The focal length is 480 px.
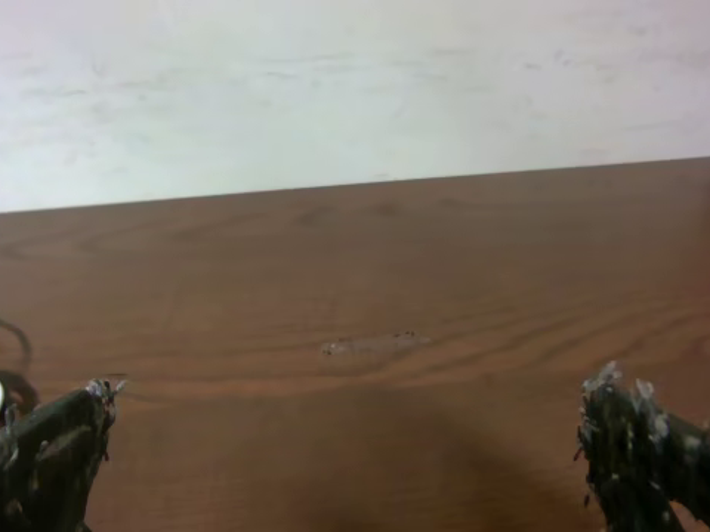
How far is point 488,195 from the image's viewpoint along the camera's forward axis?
1.860 ft

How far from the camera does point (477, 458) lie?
0.275 metres

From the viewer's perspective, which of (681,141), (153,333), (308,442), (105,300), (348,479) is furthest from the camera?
(681,141)

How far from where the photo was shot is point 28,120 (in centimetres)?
53.3

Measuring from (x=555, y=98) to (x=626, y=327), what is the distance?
33.2 cm

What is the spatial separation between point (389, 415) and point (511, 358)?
0.328 ft

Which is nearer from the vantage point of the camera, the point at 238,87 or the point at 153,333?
the point at 153,333

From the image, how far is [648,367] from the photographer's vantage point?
33.0 cm

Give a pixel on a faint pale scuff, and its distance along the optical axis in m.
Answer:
(374, 345), 0.358 m

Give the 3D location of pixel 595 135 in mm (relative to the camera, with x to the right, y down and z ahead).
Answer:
(301, -165, 613)

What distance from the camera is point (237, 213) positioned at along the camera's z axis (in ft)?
1.826

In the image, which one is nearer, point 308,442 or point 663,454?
point 663,454

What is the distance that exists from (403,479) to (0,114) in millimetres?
583

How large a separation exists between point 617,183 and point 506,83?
0.178 metres

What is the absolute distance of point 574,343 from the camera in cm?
35.2

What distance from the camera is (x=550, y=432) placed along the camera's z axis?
0.289 m

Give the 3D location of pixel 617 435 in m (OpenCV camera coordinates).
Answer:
(0.045, 0.029, 0.083)

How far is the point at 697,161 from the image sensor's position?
24.90 inches
